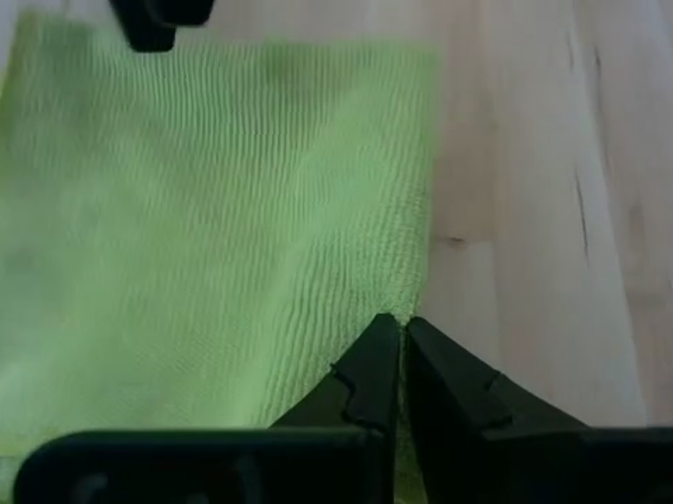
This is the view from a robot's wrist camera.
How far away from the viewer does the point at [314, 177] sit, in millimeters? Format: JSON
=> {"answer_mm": 152}
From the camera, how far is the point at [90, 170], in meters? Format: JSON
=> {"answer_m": 0.158}
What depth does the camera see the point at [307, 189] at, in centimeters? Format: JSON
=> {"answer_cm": 15.1}
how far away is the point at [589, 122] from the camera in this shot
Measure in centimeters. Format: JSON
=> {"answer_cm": 17.8}
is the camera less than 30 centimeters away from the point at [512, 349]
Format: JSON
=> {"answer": true}
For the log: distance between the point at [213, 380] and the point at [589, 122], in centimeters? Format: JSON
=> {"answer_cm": 17.1}
